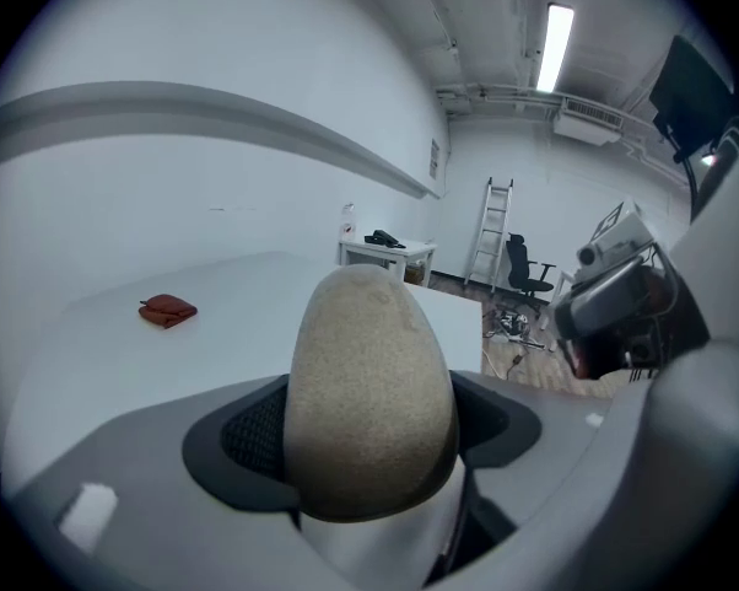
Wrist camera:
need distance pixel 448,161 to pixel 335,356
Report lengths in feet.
11.2 feet

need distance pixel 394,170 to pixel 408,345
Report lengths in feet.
6.1 feet

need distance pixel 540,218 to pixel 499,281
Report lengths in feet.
3.7 feet

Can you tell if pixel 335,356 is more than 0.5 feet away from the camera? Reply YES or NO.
NO

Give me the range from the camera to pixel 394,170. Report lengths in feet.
4.9 feet

